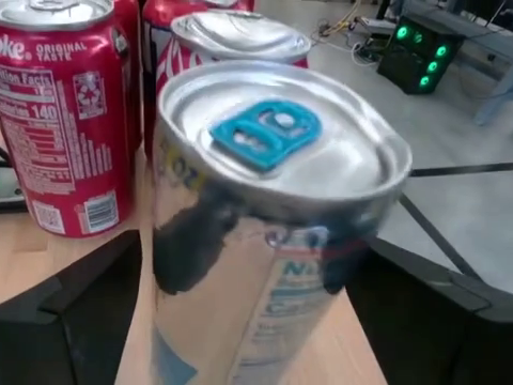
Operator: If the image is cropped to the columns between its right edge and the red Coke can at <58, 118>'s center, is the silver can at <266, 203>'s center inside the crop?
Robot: yes
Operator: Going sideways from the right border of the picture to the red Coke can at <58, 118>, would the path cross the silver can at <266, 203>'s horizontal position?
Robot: yes
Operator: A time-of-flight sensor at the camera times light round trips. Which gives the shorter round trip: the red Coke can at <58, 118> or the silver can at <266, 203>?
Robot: the silver can
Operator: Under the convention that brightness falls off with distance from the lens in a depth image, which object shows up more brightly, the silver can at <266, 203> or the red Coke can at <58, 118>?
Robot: the silver can
